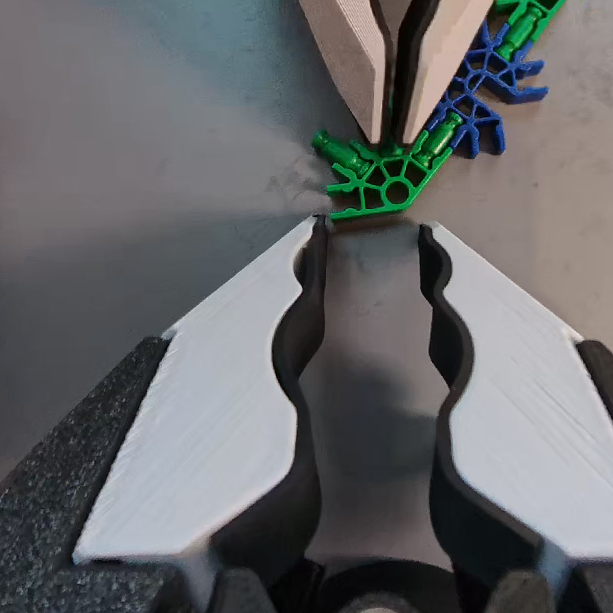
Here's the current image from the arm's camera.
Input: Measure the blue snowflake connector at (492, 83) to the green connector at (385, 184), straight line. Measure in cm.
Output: 4.2 centimeters
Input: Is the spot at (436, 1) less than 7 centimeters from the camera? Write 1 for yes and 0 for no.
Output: 0
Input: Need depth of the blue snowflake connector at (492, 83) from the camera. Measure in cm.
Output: 14.6 centimeters
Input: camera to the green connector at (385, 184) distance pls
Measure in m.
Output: 0.146 meters
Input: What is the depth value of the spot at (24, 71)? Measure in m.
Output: 0.168 meters
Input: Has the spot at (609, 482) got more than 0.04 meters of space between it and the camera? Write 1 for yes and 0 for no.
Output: 1
